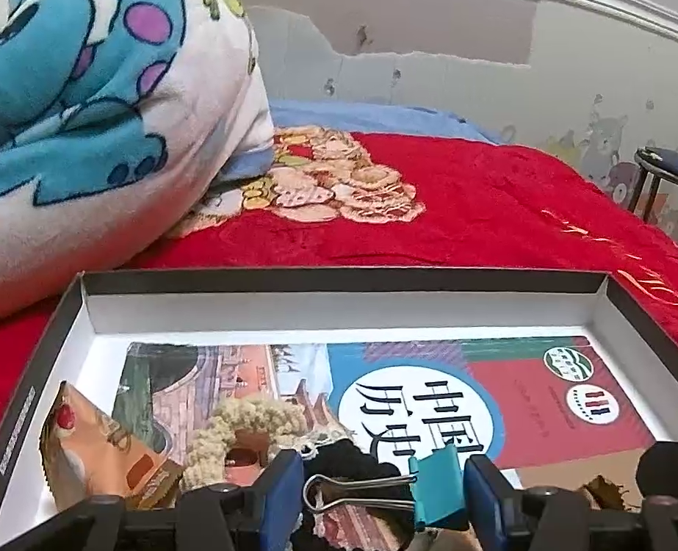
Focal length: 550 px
- How far back from the lens is the surface at (326,190)? [cm] No need to be exact. Just the number.
= 51
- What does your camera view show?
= It shows my gripper at a teal binder clip over a box of small items and a book, with a red-covered bed behind it.
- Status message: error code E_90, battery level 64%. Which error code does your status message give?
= Error code E_90.
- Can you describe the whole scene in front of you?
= I'm looking into a shallow white box with a dark rim, which holds a book with Chinese characters on its cover, a cream fluffy scrunchie, a snack packet and a teal binder clip between my gripper's jaws. Behind the box is a bed with a red cover and a bundled blanket with a cartoon print. A pale wall with worn, peeling patches is in the background.
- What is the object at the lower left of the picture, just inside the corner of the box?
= It is an orange-brown snack packet.
- Can you tell me which is farther away, the box at (345,282) or the teal binder clip at (442,488)?
= box
